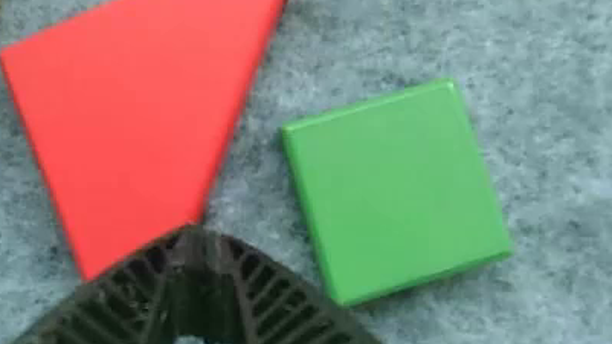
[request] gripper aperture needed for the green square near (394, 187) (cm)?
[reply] 3.4 cm.
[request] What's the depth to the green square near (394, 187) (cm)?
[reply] 12.7 cm.
